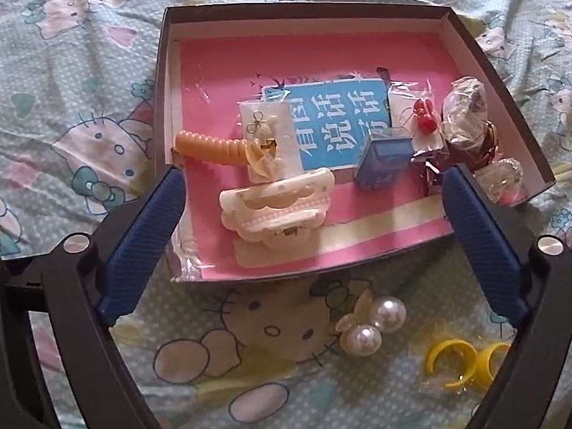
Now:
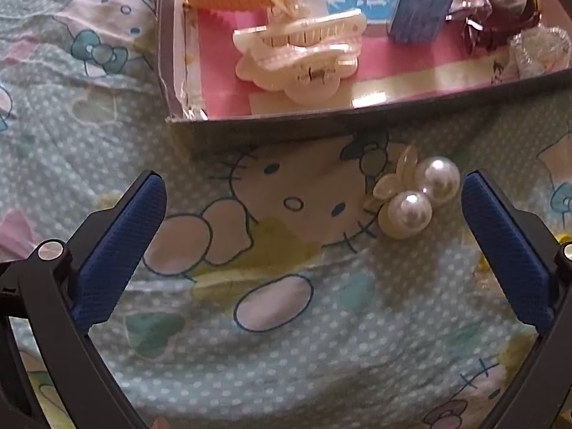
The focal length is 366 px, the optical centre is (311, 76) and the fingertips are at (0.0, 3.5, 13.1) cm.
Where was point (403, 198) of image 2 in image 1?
[359, 331]
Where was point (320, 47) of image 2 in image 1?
[293, 209]
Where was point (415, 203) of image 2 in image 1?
[368, 335]
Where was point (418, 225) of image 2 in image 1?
[371, 350]
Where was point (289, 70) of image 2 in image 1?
[267, 231]
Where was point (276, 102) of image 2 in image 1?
[256, 250]
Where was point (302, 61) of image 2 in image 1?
[278, 226]
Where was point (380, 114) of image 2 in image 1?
[343, 267]
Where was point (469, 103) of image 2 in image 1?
[420, 247]
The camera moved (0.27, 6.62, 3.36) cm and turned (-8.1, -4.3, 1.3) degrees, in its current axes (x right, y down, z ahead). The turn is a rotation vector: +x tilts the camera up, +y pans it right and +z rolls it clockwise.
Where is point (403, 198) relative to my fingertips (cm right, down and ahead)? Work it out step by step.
In image 1: (359, 331)
Lens distortion: too large to triangulate
Depth ≈ 15.7 cm
Right of the camera ≈ 4.2 cm
Down from the camera ≈ 5.6 cm
From the fingertips = (right, down, depth) - fingertips = (4.2, 5.6, 15.7) - (0.0, 3.5, 13.1) = (4.2, 2.1, 2.6) cm
Is that point where the fingertips would close? no
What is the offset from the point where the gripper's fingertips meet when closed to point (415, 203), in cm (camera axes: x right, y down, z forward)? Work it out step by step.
In image 1: (368, 335)
Lens distortion: too large to triangulate
Depth ≈ 15.4 cm
Right of the camera ≈ 4.7 cm
Down from the camera ≈ 5.7 cm
From the fingertips = (right, down, depth) - fingertips = (4.7, 5.7, 15.4) - (0.0, 3.5, 13.1) = (4.7, 2.2, 2.3) cm
Is that point where the fingertips would close? no
